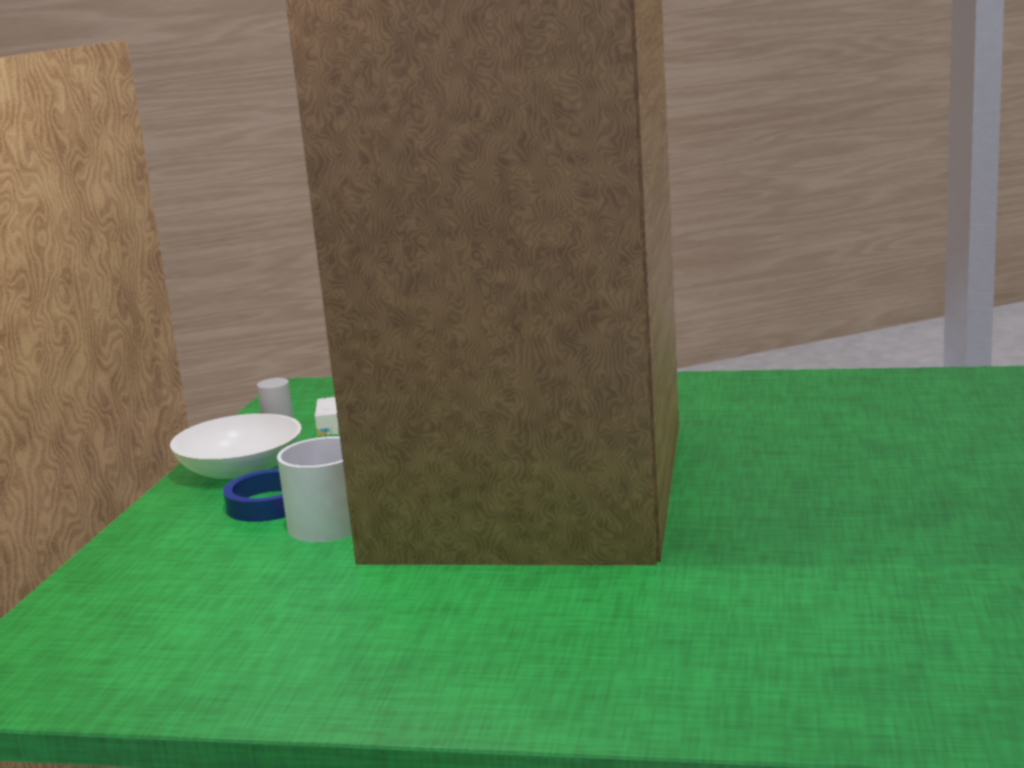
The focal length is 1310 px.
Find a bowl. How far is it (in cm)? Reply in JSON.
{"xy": [235, 443], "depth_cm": 163.4}
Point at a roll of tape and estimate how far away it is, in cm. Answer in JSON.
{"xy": [251, 488], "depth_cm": 149.5}
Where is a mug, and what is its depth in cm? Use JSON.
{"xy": [315, 490], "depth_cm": 134.2}
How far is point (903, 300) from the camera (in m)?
5.02
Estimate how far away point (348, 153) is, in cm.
117.2
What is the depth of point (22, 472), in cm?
156.7
